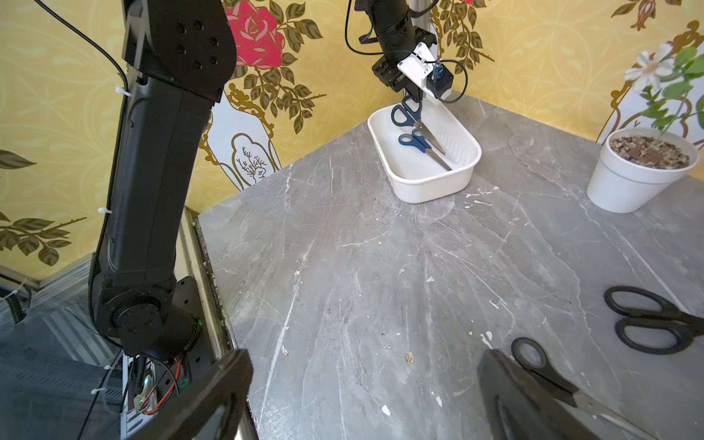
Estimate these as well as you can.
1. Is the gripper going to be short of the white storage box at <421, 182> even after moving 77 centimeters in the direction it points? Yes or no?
no
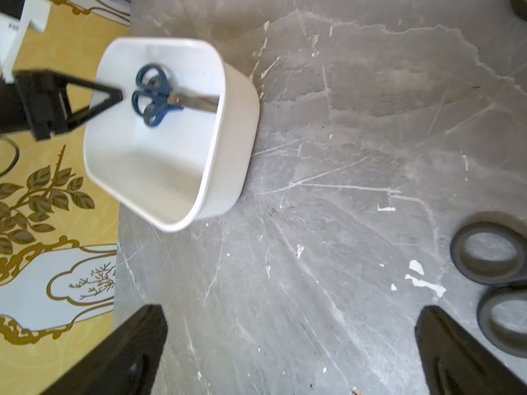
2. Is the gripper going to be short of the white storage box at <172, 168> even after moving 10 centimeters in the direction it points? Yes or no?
yes
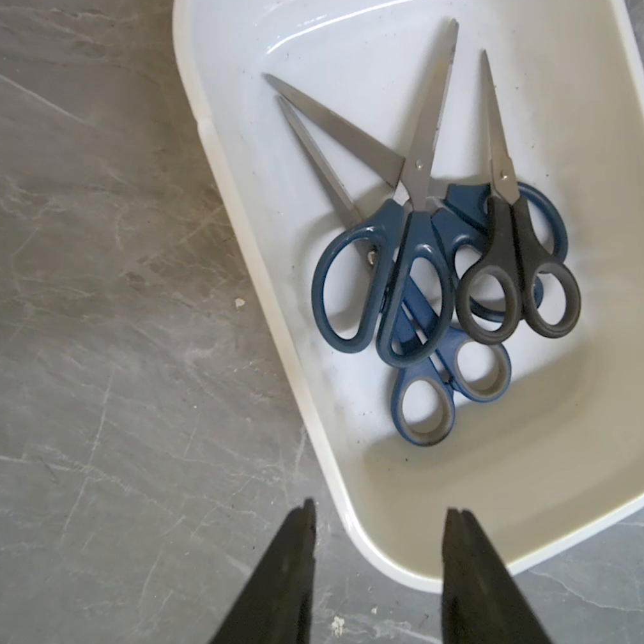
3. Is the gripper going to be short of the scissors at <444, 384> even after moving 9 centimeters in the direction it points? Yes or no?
yes
